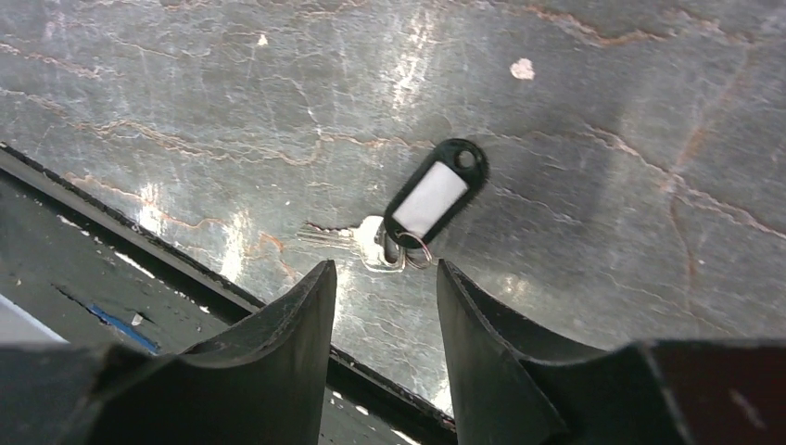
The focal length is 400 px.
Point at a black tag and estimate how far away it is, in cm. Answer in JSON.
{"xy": [446, 183], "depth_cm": 14.4}
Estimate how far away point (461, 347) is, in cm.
9.3
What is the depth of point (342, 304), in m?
0.189
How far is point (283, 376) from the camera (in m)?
0.072
